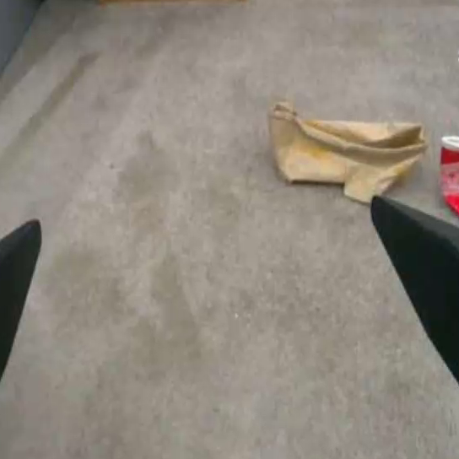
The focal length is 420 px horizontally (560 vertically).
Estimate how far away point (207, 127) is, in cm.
66.8
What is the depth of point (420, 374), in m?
0.375
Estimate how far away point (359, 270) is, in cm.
45.4
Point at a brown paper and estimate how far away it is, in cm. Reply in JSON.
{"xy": [348, 149], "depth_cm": 52.2}
